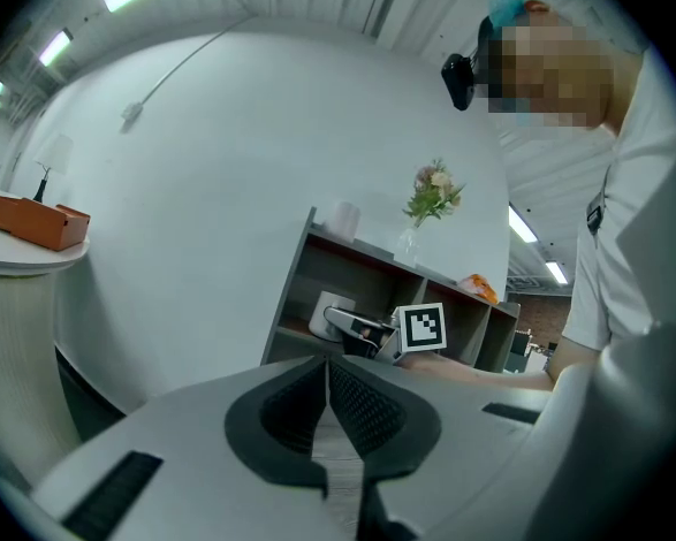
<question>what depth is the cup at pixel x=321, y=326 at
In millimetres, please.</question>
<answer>324</answer>
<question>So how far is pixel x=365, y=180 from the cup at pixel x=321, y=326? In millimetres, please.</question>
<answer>484</answer>
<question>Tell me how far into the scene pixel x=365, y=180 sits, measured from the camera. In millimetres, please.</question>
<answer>544</answer>
